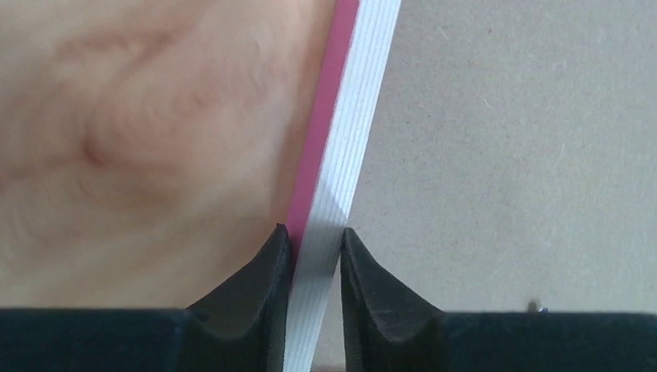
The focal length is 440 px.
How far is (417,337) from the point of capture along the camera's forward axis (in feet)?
0.14

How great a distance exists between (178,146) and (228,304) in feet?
0.24

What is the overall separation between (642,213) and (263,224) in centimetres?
18.9

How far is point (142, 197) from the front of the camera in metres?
0.14

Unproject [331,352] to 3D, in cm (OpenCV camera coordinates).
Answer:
(0.1, 6.3, 16.9)

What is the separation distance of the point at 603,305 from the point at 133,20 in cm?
24.0

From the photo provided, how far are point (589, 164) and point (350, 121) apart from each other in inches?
4.85

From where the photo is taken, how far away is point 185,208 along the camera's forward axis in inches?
5.61

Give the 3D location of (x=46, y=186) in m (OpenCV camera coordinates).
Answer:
(-0.083, 0.000, 0.126)

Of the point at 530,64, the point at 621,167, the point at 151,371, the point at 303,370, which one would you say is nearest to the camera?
the point at 151,371

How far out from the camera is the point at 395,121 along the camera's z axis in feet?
0.53

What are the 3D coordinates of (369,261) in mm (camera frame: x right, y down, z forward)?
(10, 19, 109)

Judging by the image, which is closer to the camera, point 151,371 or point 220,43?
point 151,371

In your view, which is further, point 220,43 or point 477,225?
point 477,225

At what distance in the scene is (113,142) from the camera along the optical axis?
0.13m

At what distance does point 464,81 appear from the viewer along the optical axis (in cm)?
16.7

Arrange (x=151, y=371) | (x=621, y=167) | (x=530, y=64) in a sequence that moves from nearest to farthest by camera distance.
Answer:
(x=151, y=371)
(x=530, y=64)
(x=621, y=167)

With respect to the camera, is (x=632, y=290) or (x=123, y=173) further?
(x=632, y=290)

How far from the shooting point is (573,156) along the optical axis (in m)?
0.20

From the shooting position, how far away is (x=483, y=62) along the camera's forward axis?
0.17m

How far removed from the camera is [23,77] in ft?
0.39

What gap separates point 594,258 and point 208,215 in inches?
7.13

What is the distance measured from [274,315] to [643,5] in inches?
8.32
